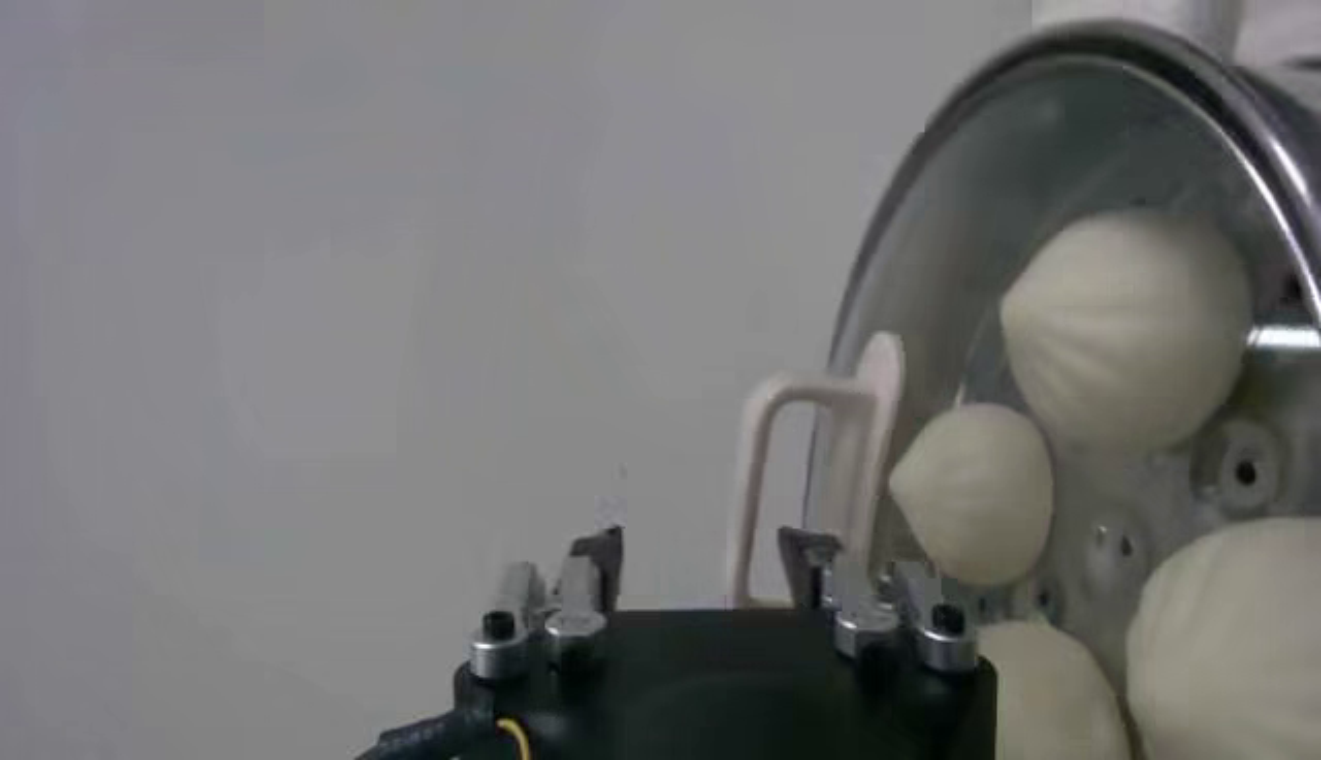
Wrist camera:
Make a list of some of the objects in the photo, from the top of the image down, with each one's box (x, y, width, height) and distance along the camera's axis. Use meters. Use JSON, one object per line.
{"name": "metal steamer pot", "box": [830, 23, 491, 671], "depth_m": 0.243}
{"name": "white steamed bun", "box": [1001, 211, 250, 241], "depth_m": 0.190}
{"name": "white steamed bun", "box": [890, 405, 163, 179], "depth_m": 0.267}
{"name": "white steamed bun", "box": [1127, 518, 194, 242], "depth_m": 0.142}
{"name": "white steamed bun", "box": [978, 622, 151, 138], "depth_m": 0.212}

